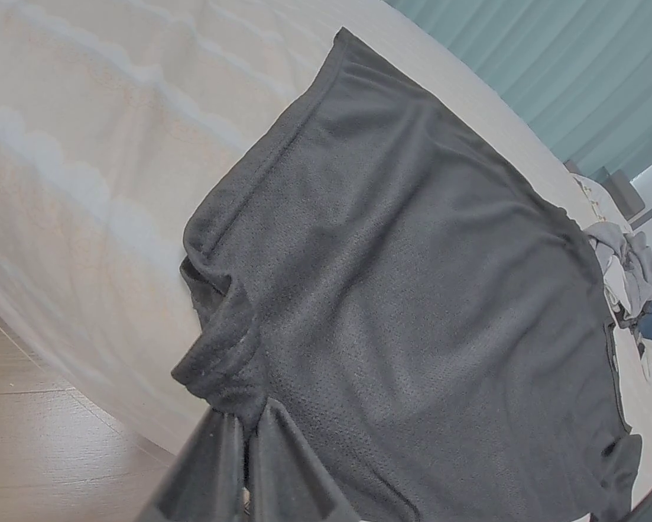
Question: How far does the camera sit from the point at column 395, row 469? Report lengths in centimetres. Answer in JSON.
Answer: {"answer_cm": 11.5}

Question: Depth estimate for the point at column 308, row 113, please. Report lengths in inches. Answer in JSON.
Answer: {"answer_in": 7.5}

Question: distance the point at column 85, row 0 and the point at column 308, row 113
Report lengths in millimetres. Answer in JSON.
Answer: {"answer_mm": 192}

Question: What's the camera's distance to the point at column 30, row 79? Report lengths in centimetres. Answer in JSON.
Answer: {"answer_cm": 9.1}

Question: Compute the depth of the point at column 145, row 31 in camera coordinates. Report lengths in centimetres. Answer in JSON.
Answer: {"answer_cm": 14.9}

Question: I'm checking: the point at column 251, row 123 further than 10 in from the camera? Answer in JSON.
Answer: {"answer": false}

